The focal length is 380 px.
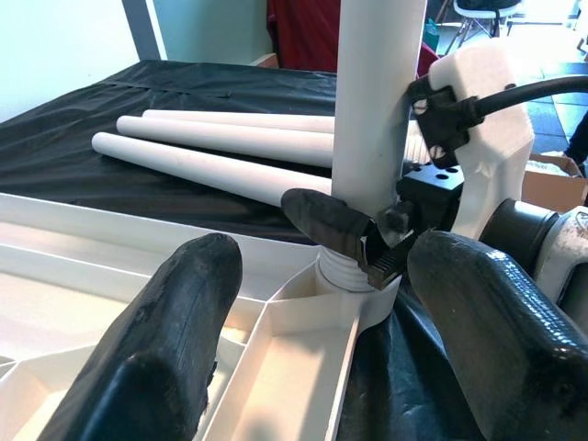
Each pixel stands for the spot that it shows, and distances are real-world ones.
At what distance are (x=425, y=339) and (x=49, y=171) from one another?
0.440m

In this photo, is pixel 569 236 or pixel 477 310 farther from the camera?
pixel 569 236

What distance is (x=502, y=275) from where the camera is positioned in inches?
2.75

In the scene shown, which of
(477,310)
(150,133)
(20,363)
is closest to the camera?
(477,310)

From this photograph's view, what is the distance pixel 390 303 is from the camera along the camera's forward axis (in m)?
0.245

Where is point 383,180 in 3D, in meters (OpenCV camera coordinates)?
(0.047, -0.022, 0.205)

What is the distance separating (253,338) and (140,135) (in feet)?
1.271

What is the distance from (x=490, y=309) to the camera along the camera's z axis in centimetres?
6.7

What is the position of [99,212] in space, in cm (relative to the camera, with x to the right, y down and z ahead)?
(-16.9, -0.6, 31.2)

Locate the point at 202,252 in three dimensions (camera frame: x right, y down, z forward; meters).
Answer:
(-0.021, 0.007, 0.083)

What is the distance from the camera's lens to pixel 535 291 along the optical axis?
0.067 m

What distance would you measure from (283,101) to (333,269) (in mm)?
421

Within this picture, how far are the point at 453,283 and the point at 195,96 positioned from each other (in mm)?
640

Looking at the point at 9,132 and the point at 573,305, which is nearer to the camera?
the point at 573,305

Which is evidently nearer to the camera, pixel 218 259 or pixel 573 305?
pixel 218 259

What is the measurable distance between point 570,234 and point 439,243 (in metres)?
0.107

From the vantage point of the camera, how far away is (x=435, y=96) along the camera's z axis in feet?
0.549

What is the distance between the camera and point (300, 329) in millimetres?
234

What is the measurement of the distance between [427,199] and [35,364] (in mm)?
228

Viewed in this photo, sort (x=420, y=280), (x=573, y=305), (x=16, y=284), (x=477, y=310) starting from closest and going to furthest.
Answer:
1. (x=477, y=310)
2. (x=420, y=280)
3. (x=573, y=305)
4. (x=16, y=284)

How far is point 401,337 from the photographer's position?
0.775 feet

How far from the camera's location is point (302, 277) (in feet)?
0.807

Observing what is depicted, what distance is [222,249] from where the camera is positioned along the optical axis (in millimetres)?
89
